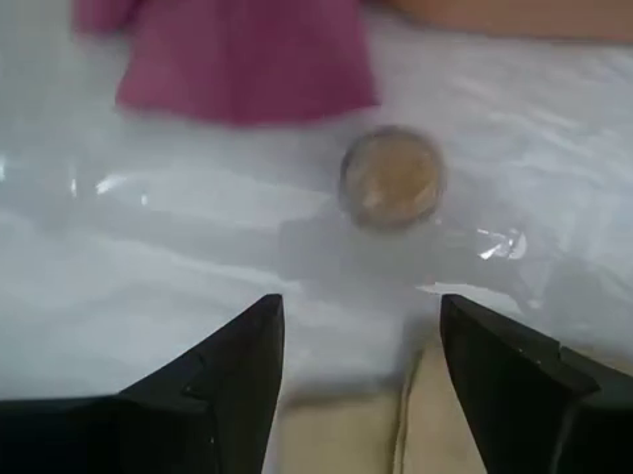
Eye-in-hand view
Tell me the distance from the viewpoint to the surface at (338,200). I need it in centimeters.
Depth: 21.4 cm.
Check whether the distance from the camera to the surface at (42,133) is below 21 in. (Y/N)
Y
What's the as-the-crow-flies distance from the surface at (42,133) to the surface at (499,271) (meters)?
About 0.248 m, straight-line.
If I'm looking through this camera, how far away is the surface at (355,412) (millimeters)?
The depth is 206 mm.
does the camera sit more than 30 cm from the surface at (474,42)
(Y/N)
N
